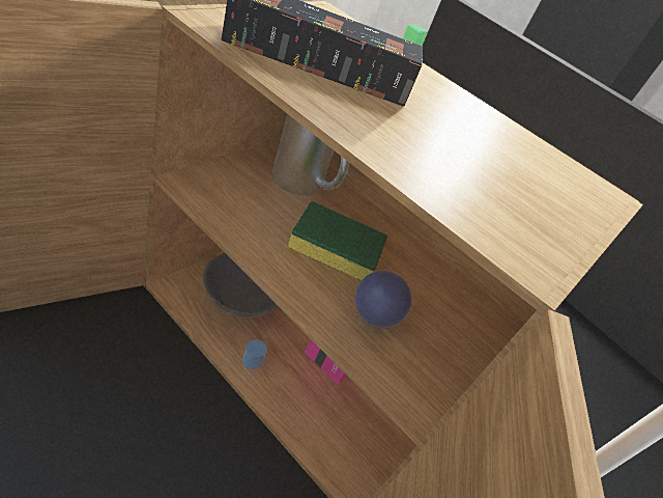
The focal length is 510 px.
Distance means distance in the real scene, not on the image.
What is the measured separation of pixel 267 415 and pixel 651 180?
2.278ft

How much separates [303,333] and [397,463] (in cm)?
21.1

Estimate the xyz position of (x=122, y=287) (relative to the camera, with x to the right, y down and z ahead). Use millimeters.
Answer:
(-283, 53, 686)

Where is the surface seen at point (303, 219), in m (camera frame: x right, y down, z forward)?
(-0.032, -0.033, 0.559)

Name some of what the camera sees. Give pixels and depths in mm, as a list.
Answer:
- cylinder [254,354]: 636 mm
- sponge [338,241]: 550 mm
- box [325,46]: 432 mm
- ball [383,299]: 474 mm

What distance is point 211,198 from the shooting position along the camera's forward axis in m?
0.58

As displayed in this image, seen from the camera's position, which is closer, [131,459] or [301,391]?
[131,459]

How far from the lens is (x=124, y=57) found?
47.0 cm

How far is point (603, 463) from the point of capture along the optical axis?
46.6 centimetres

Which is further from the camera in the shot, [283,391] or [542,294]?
[283,391]

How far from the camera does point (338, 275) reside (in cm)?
54.9

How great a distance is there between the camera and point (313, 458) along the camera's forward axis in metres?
0.59

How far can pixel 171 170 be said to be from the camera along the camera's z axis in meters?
0.59

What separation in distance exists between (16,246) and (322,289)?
1.125ft

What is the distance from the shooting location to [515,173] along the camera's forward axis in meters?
0.43

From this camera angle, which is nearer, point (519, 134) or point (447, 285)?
point (519, 134)

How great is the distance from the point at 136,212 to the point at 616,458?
22.18 inches

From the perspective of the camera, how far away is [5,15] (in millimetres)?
401
